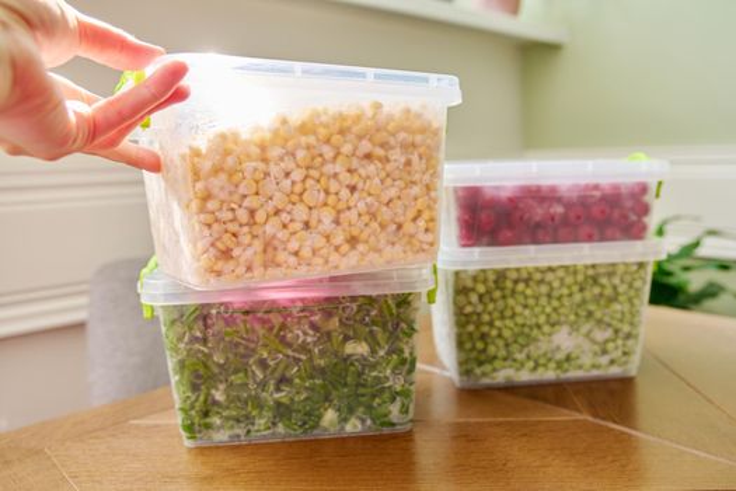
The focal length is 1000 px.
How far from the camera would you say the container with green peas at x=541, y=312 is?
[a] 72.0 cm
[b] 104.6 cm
[a]
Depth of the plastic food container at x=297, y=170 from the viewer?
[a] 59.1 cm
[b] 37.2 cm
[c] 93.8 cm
[a]
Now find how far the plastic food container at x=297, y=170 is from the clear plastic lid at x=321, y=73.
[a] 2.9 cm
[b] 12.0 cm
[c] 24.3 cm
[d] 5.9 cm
[d]
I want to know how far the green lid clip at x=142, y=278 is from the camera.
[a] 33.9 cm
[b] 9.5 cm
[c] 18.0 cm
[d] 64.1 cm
[d]
